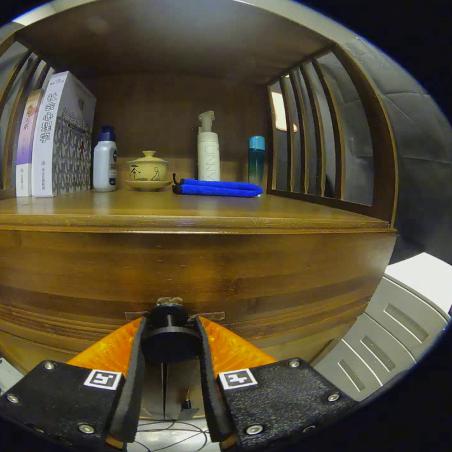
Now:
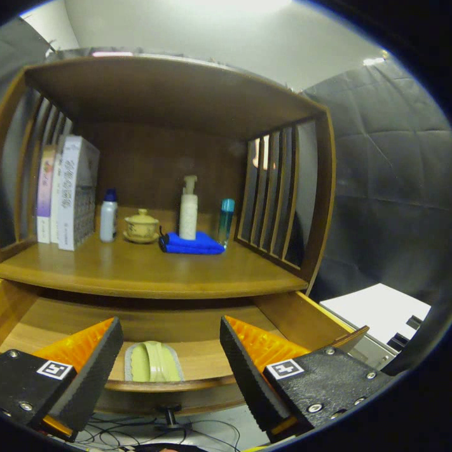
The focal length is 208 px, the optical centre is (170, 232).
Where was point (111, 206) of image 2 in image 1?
[107, 145]
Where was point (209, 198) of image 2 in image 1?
[231, 147]
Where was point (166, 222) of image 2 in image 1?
[181, 170]
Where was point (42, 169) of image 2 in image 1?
[25, 114]
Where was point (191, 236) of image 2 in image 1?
[214, 179]
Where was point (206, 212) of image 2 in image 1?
[230, 160]
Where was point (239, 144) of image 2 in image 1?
[258, 89]
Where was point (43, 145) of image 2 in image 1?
[28, 91]
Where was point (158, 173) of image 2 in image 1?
[167, 118]
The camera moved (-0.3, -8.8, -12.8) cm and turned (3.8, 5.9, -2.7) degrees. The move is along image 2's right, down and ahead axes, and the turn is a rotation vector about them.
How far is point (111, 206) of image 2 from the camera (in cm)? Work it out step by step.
Same point in image 1: (107, 145)
Lens distortion: too large to triangulate
Estimated depth ≈ 43.9 cm
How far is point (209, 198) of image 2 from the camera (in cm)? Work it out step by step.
Same point in image 1: (231, 147)
Lens distortion: too large to triangulate
Estimated depth ≈ 59.8 cm
